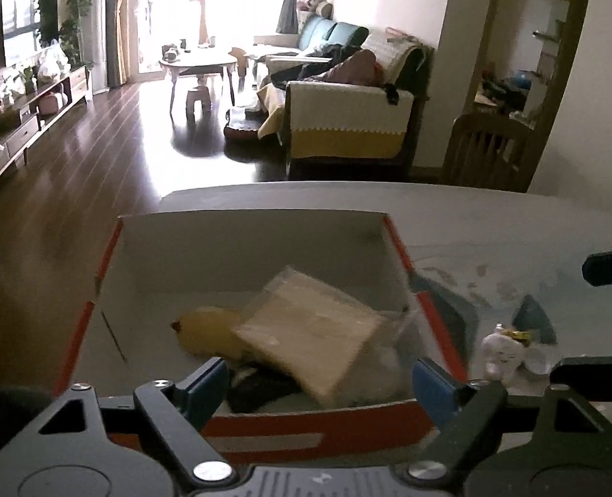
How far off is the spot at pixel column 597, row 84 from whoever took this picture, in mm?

Its depth is about 805 mm.

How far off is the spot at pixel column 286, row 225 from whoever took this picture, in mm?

Its depth is about 363 mm.

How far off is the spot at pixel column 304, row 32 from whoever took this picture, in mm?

Its depth is about 3577 mm.

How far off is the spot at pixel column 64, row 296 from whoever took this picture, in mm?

Its depth is about 1307 mm.

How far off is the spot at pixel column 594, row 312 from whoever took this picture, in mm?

Its depth is about 445 mm.

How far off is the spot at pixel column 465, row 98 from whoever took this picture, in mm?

Its depth is about 1935 mm.

